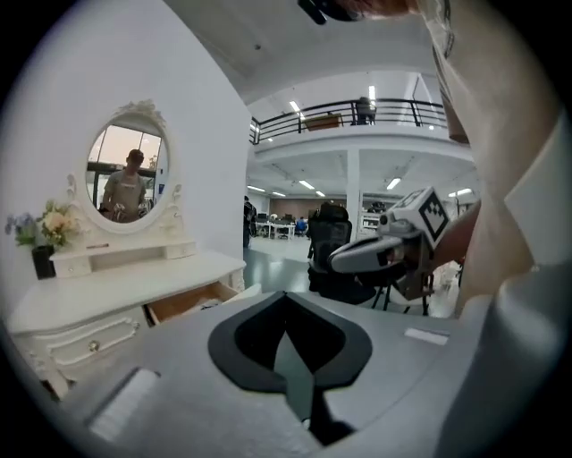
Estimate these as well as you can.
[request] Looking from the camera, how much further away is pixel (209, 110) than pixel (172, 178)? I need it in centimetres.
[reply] 13.7
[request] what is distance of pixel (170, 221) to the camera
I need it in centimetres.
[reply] 66.9
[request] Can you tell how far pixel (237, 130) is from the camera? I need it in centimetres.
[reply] 110.3
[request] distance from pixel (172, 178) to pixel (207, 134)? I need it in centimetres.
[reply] 46.1
